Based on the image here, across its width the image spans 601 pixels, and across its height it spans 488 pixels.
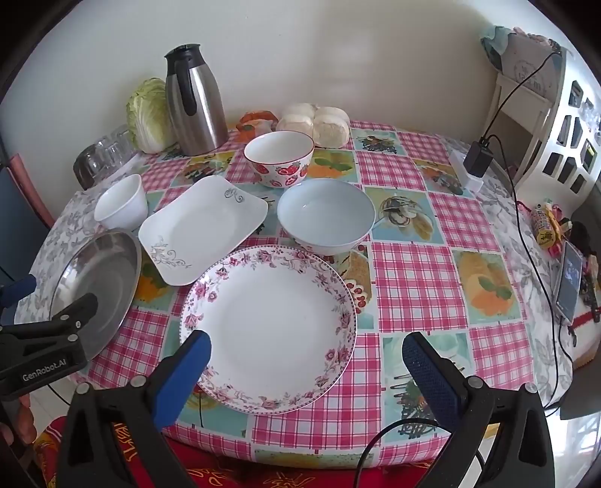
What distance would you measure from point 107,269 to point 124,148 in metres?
0.423

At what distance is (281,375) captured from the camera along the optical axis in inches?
8.14

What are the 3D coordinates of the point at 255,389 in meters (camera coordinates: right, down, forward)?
(-0.047, 0.121, 0.196)

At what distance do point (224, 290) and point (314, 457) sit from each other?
0.674ft

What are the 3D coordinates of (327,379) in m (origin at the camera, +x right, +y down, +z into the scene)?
(0.020, 0.103, 0.188)

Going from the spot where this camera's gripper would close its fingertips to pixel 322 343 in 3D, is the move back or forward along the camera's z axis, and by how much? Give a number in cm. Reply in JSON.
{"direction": "forward", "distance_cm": 9.5}

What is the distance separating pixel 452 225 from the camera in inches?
12.52

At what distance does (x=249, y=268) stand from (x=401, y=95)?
61.7cm

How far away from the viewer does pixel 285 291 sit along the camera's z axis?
0.258 meters

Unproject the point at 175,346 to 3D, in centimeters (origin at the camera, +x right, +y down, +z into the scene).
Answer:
(-14.7, 9.4, 22.2)

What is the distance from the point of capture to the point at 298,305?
0.819ft

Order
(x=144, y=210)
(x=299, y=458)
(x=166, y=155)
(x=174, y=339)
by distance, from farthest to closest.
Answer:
(x=166, y=155), (x=144, y=210), (x=174, y=339), (x=299, y=458)

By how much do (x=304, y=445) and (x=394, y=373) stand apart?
0.116m

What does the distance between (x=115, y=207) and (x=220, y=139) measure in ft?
0.939

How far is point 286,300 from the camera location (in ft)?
0.829

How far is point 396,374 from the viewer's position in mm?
206

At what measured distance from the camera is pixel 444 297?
0.829ft

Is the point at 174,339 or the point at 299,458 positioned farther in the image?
the point at 174,339

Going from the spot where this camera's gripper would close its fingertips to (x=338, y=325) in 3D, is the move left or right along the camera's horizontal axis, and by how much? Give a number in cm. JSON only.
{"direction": "right", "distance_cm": 3.3}

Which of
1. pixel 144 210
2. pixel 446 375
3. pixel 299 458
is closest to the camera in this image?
pixel 446 375

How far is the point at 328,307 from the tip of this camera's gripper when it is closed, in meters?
0.116

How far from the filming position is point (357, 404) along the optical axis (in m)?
0.191

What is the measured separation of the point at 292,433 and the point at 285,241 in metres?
0.230

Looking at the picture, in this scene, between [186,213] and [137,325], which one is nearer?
[137,325]

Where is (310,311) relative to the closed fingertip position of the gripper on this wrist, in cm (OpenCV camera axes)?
(0.5, 1.4, 11.6)

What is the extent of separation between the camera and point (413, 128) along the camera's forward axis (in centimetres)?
54.8

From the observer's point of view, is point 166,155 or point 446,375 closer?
point 446,375
